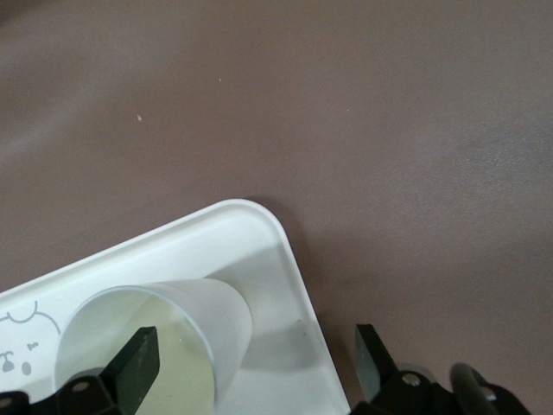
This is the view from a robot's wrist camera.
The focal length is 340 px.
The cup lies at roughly 14 centimeters from the camera.
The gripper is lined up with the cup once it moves 2 centimeters to the left and 2 centimeters up.
